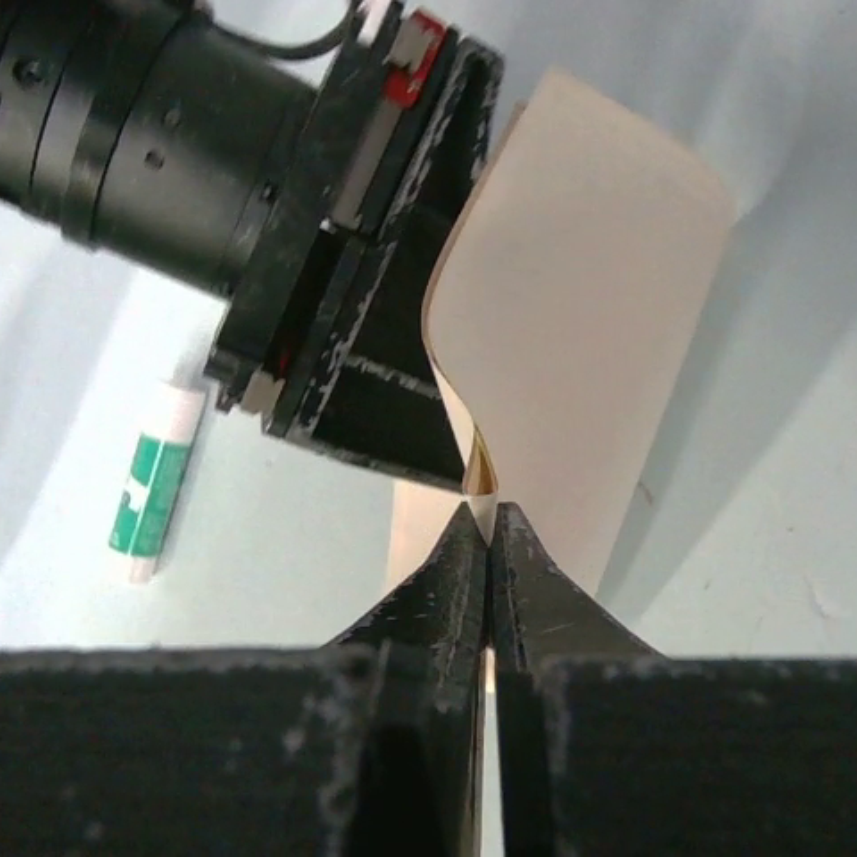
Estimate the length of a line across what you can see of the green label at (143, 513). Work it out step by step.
Physical size ≈ 4.7 cm
Opposite edges: (131, 556), (165, 441)
Size in the image = √((165 - 131)² + (556 - 441)²) = 120 px
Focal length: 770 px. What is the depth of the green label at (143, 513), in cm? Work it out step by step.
Depth = focal length × physical size / size in the image = 770 × 4.7 / 120 = 30.2 cm
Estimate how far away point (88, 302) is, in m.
0.361
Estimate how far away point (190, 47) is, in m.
0.159
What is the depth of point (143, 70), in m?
0.155
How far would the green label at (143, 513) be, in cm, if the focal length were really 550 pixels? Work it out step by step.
Depth = focal length × physical size / size in the image = 550 × 4.7 / 120 = 21.5 cm
